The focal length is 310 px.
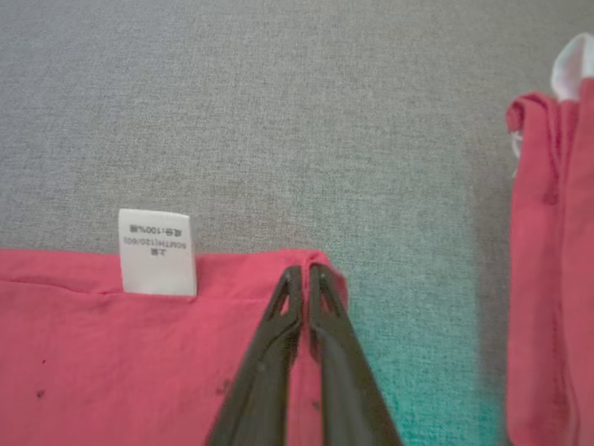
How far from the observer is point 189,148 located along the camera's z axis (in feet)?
0.48

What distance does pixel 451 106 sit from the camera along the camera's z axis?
15.0 centimetres

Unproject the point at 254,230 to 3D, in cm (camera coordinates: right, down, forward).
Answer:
(-1.8, 0.3, 13.0)

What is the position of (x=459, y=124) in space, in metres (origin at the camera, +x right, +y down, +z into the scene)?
(0.078, -0.047, 0.146)

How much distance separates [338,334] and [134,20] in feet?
0.74

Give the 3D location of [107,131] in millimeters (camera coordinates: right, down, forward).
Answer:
(-95, -46, 154)

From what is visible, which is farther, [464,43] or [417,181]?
[464,43]

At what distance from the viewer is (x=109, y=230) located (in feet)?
0.44

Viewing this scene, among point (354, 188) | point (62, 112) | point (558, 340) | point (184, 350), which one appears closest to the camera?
point (558, 340)

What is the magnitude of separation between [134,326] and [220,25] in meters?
0.17

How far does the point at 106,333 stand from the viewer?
0.11 metres

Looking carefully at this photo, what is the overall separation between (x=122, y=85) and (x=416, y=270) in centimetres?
17.7

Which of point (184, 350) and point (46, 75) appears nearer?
point (184, 350)

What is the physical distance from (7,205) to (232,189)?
0.11 metres

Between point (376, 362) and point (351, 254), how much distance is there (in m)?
0.04

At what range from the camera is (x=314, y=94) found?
156 mm

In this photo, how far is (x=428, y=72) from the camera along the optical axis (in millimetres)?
160

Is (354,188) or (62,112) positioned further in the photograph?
(62,112)

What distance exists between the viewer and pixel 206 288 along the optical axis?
11.3 centimetres

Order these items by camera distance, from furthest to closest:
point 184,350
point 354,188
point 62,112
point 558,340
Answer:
point 62,112 → point 354,188 → point 184,350 → point 558,340

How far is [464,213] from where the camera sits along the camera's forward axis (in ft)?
0.42

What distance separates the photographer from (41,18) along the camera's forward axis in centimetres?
20.0

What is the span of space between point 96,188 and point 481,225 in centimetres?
17.1
